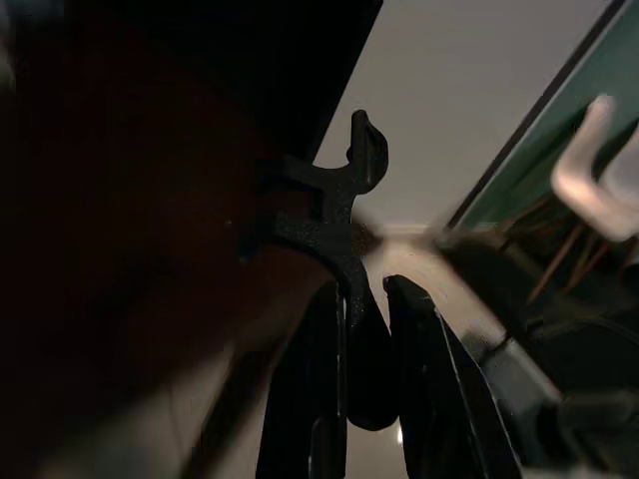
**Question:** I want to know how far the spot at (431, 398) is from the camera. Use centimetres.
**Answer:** That's 7.0 centimetres.

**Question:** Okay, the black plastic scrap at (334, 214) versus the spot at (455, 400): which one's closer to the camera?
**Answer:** the spot at (455, 400)

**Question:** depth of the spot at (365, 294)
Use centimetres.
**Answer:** Estimated at 10.6 centimetres.

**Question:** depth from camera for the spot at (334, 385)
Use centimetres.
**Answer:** Depth: 7.0 centimetres.

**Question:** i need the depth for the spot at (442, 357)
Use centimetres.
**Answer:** It's 7.6 centimetres away.

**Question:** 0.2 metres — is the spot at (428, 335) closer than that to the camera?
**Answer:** yep

